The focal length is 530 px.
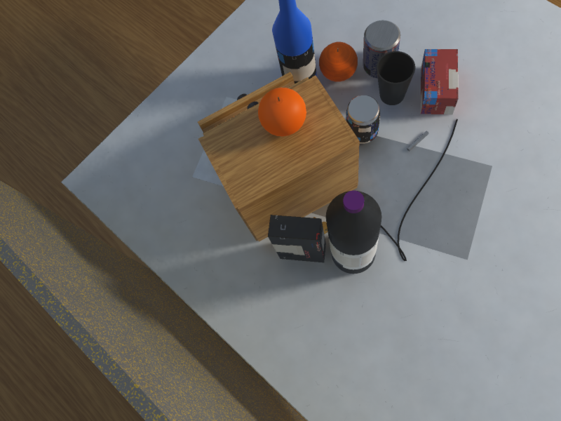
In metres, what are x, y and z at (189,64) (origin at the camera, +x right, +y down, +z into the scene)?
(-0.214, -0.343, 1.254)

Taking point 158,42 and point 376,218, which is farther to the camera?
point 158,42

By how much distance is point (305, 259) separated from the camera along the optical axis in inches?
41.69

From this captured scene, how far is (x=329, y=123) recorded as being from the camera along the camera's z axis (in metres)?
0.93

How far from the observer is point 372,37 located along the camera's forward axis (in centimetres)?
108.7

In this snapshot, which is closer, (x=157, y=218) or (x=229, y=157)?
(x=229, y=157)

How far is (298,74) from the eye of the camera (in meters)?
1.11

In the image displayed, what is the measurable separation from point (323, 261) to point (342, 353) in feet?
0.58

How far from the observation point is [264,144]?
3.049 feet

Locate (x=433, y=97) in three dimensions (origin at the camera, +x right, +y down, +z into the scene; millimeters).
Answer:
(307, -227, 1074)

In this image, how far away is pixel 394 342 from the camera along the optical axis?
3.279 feet

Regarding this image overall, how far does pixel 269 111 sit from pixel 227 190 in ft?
0.50

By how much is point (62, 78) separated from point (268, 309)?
1577mm

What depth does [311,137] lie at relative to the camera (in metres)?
0.92

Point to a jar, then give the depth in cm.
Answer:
[364,118], 104.7 cm

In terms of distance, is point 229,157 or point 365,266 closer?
point 229,157

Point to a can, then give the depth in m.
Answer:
(379,43), 1.080 m

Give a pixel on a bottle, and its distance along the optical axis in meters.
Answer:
(353, 230), 0.811 meters

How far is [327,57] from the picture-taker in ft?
3.70

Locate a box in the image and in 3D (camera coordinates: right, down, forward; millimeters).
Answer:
[439,81], at (323, -262, 1083)

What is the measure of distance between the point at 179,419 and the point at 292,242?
0.38 meters
